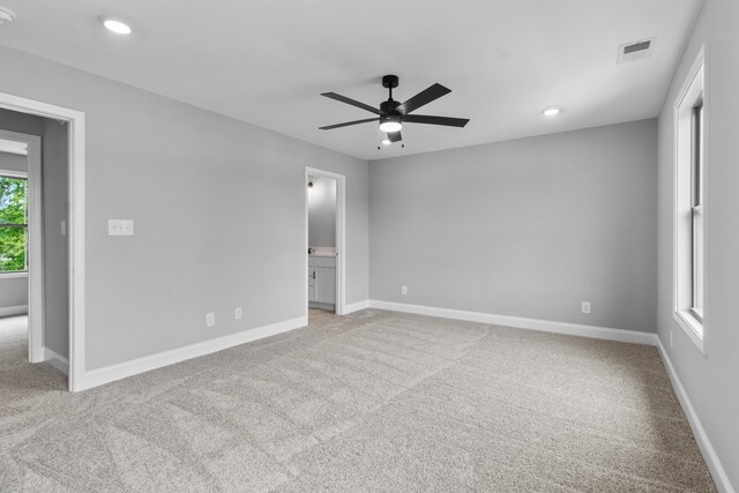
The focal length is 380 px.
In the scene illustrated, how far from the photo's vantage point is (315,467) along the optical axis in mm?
1925

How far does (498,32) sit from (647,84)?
1.70 m

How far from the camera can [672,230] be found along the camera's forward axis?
305 cm

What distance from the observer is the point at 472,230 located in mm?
5242

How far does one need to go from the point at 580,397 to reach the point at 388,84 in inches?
110

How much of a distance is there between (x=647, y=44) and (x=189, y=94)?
355 centimetres

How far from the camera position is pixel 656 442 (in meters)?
2.14

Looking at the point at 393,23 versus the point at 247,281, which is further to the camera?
the point at 247,281

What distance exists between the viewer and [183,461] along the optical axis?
6.45 ft

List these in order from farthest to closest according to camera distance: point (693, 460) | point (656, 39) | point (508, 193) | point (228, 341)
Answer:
point (508, 193), point (228, 341), point (656, 39), point (693, 460)

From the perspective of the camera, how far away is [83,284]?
9.57ft

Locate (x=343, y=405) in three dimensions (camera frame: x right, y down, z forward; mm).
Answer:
(-179, 1098, 2619)

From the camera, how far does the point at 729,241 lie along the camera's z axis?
165cm

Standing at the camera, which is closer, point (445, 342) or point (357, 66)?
point (357, 66)

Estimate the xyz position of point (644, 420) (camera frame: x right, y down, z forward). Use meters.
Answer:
(1.74, 1.10, 2.40)

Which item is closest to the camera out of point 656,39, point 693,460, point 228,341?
point 693,460

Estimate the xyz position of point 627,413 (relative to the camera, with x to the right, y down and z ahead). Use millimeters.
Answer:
(1702, 1104, 2506)

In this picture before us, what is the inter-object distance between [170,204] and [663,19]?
153 inches

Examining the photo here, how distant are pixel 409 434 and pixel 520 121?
3.47 metres

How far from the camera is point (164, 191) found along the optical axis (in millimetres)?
3439

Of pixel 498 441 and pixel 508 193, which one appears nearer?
pixel 498 441

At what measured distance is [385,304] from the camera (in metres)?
6.06

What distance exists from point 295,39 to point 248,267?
249 cm
